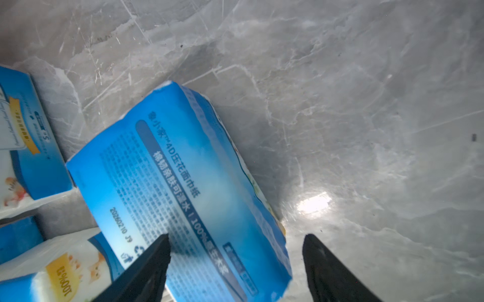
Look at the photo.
<question>What is the two-direction offset between the gripper axis and the lone pack @ [178, 170]?
(a) left: 3cm, down: 4cm (b) left: 3cm, up: 4cm (c) right: 3cm, down: 4cm (d) right: 3cm, up: 4cm</question>
<answer>(b) left: 3cm, up: 4cm</answer>
